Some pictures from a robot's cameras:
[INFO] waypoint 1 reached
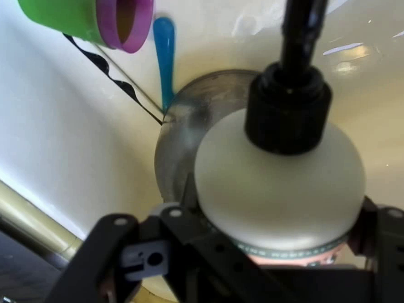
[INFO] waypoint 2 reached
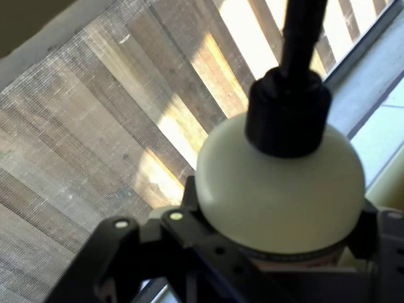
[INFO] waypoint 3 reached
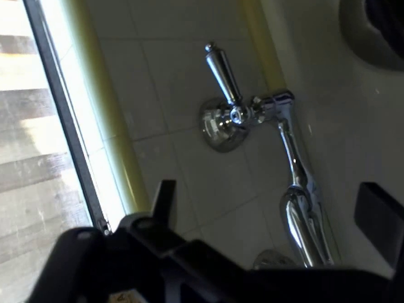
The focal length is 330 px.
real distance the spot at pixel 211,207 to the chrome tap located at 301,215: 10.6 centimetres
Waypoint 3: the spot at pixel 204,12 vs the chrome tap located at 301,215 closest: The chrome tap located at 301,215
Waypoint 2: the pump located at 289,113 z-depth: 11.1 centimetres
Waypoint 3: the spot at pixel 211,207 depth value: 38.7 centimetres
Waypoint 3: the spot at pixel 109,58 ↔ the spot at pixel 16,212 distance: 143.5 centimetres
